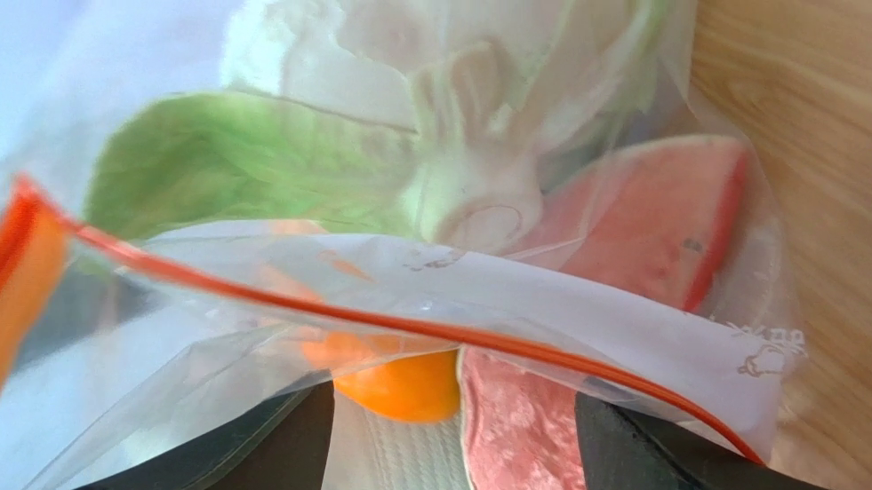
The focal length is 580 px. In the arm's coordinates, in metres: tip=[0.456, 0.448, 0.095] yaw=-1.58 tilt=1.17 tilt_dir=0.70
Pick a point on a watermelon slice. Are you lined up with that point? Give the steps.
Watermelon slice: at (641, 214)
Going straight down, the gripper lands at: (501, 375)
Error right in the picture: about 0.024 m
Error up in the picture: about 0.043 m
Picture right, in the arm's axes = (cos(yaw), sin(yaw)) = (cos(-1.58), sin(-1.58)) = (-0.009, -1.000)
Picture up, in the arm's axes = (-sin(yaw), cos(yaw)) = (1.000, -0.009)
Move = error right * picture right + error up * picture up = 0.024 * (-0.009, -1.000) + 0.043 * (1.000, -0.009) = (0.043, -0.024) m
Goal = tip + move = (0.456, 0.448) + (0.043, -0.024) = (0.499, 0.424) m
Length of the move = sqrt(0.043^2 + (-0.024)^2) = 0.049 m
Lined up (within 0.02 m)? 0.049 >= 0.02, so no
